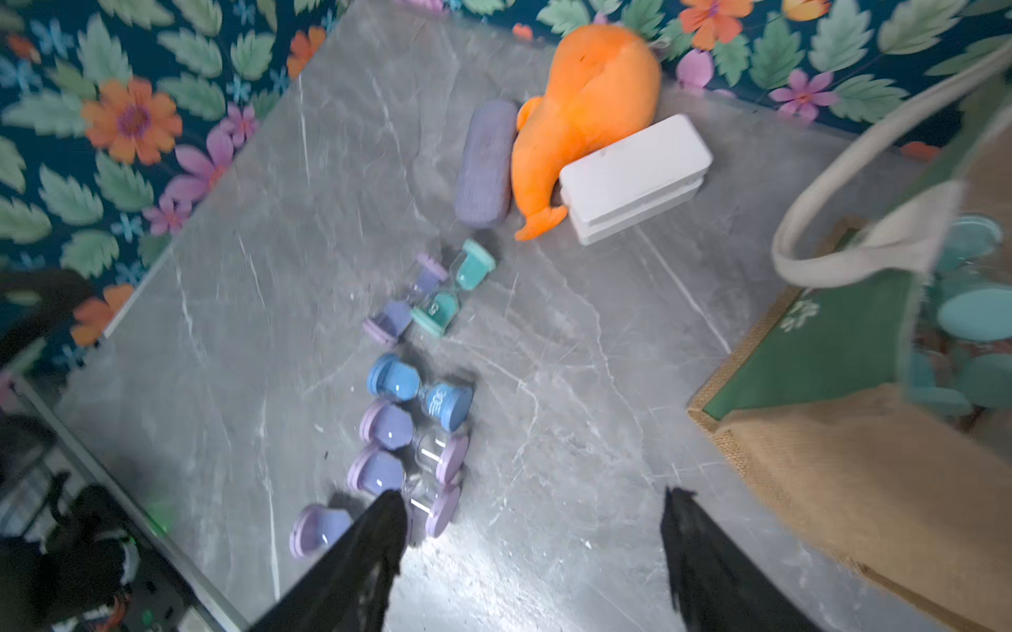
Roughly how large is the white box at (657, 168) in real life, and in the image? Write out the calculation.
Actual size: about 14.7 cm
Edges: (568, 211), (707, 145)
Size in the image = sqrt((707 - 568)^2 + (211 - 145)^2) = 154 px
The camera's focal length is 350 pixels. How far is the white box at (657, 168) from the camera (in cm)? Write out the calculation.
Depth = focal length * actual size / size in the image = 350 * 14.7 / 154 = 33.4 cm
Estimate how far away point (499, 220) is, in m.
0.410
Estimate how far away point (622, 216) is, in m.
0.367
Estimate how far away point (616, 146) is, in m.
0.364
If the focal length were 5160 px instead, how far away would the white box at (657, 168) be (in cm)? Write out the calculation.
Depth = focal length * actual size / size in the image = 5160 * 14.7 / 154 = 492.5 cm
